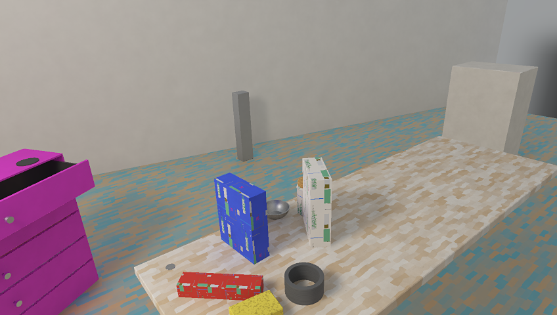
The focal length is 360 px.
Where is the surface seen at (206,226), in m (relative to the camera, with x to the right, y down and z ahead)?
(-0.467, 0.450, 2.340)

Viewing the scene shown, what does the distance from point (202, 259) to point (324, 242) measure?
13.83 inches

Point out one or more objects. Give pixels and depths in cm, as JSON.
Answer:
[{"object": "bowl", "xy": [277, 209], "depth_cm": 123.7}, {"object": "box", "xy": [316, 201], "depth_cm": 98.8}]

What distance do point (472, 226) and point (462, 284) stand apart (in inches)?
33.19

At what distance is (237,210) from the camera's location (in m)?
0.970

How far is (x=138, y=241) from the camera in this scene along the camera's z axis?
2214mm

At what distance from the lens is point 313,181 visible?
3.159ft

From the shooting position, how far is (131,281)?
74.48 inches

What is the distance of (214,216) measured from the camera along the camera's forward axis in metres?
2.447

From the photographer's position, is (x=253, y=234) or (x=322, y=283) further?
(x=253, y=234)

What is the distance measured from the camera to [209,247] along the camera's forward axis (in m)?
1.064

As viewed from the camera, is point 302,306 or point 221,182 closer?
point 302,306

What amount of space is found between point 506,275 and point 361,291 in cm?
136.9

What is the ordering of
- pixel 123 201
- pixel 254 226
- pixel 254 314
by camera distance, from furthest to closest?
pixel 123 201
pixel 254 226
pixel 254 314

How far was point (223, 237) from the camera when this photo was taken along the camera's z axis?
1.083 m

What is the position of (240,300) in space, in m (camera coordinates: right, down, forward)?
(-0.091, 0.344, 0.867)

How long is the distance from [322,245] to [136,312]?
112.9 cm

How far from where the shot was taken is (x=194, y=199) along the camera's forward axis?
2678 millimetres
